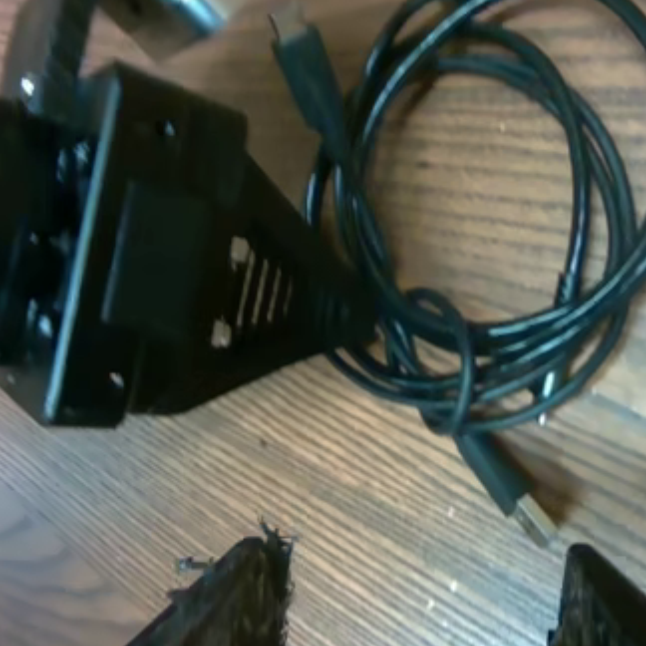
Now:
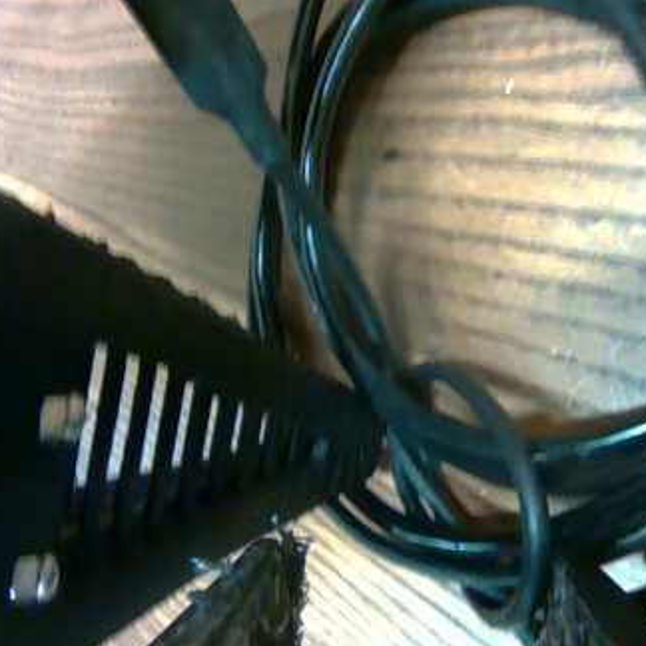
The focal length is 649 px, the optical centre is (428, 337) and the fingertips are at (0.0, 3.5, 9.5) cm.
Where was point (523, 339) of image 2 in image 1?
[503, 278]
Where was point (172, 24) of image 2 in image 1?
[301, 80]
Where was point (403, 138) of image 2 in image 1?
[432, 155]
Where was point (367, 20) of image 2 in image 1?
[411, 78]
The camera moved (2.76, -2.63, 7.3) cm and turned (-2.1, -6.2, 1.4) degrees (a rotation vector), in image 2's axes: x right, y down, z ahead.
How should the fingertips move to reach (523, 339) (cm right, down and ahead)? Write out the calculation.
In image 1: (503, 278)
Lens distortion: small
With the camera's turn undone = (503, 278) rotated by (2.1, 6.2, -1.4) degrees = (574, 250)
Shift in y = 250 - 339 = -89 px
Pixels from centre = 250 - 337 = -87 px
Depth = (focal length * move down - pixels from centre * move ahead) / shift = (649 * (-2.63) - (-87) * 7.3) / (-89) = (-1706.87 - (-635.1)) / (-89) = -1071.77 / (-89) = 12.0 cm
Right of the camera = (x - centre x) * depth / focal length = (523 - 428) * 12.0 / 649 = 1.8 cm
Down from the camera = (y - centre y) * depth / focal length = (339 - 337) * 12.0 / 649 = 0.0 cm
Offset = (right, down, depth) - fingertips = (1.8, 0.0, 12.0) - (0.0, 3.5, 9.5) = (1.8, -3.5, 2.5) cm
Is that point where the fingertips would close? no
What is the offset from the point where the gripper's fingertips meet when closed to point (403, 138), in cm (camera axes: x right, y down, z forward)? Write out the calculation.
In image 1: (432, 155)
Lens distortion: small
With the camera's turn undone = (432, 155) rotated by (2.1, 6.2, -1.4) degrees = (498, 127)
Shift in x = 498 - 403 = 95 px
Pixels from centre = 498 - 428 = 70 px
Depth = (focal length * move right - pixels from centre * move ahead) / shift = (649 * 2.76 - 70 * 7.3) / 95 = (1791.24 - 511) / 95 = 1280.24 / 95 = 13.5 cm
Right of the camera = (x - centre x) * depth / focal length = (403 - 428) * 13.5 / 649 = -0.5 cm
Down from the camera = (y - centre y) * depth / focal length = (138 - 337) * 13.5 / 649 = -4.1 cm
Offset = (right, down, depth) - fingertips = (-0.5, -4.1, 13.5) - (0.0, 3.5, 9.5) = (-0.5, -7.6, 4.0) cm
Is that point where the fingertips would close? no
